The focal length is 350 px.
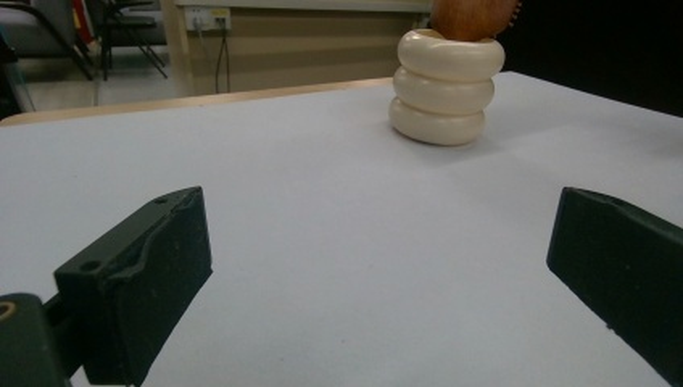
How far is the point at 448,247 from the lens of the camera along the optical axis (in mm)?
221

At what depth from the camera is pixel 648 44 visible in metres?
0.676

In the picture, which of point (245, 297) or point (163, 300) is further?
point (245, 297)

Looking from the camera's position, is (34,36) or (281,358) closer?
(281,358)

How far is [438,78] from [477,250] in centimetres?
17.5

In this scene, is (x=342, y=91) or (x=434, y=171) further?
(x=342, y=91)

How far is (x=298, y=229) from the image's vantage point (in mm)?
227

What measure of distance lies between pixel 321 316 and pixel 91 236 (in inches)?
5.89

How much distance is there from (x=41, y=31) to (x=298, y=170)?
127.85 inches

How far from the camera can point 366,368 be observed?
0.491ft

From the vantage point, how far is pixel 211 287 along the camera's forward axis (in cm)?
18.2

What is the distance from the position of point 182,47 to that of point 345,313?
153.9 centimetres

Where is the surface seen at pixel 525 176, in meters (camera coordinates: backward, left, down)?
(-0.311, -0.167, -0.014)

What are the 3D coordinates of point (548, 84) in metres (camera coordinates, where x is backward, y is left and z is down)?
(-0.607, -0.366, -0.189)

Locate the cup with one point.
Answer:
[447, 87]

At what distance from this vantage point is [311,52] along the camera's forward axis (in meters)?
1.615

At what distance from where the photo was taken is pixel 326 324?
16.7cm

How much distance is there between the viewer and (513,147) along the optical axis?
36.3cm
